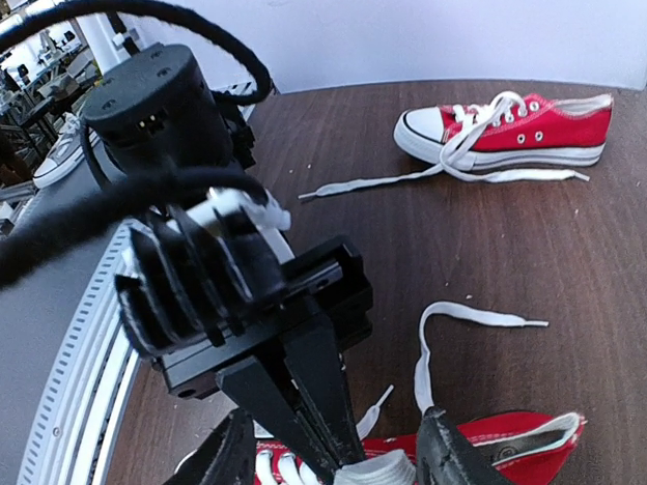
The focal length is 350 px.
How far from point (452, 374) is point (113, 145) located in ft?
0.818

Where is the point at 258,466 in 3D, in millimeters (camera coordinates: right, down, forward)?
(-38, 129, 172)

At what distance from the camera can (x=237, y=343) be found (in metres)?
0.127

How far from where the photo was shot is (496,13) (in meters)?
0.411

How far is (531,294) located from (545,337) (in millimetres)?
38

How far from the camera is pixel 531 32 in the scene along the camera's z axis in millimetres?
416

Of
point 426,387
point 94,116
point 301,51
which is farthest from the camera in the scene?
point 301,51

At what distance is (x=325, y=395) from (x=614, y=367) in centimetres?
23.5

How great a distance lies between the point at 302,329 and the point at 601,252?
0.289m

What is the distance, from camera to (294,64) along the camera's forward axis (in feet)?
1.831

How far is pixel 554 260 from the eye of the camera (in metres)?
0.261

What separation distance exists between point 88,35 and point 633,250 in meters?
0.459

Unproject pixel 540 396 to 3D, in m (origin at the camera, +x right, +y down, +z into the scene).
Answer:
(0.153, 0.110, 0.200)

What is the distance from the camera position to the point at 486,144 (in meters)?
0.316

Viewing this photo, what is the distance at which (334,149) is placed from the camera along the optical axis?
416mm

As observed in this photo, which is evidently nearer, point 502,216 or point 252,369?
point 252,369

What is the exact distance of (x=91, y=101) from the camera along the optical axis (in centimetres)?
13.0

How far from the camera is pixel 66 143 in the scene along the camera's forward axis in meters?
0.577

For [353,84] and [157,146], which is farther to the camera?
[353,84]

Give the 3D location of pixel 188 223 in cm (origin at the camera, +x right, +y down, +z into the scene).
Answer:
(-2.5, -0.3, 6.1)

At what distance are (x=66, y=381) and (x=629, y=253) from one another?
0.577 meters

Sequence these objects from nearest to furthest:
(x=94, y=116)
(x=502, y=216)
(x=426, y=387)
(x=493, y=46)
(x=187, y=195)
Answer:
1. (x=187, y=195)
2. (x=94, y=116)
3. (x=426, y=387)
4. (x=502, y=216)
5. (x=493, y=46)
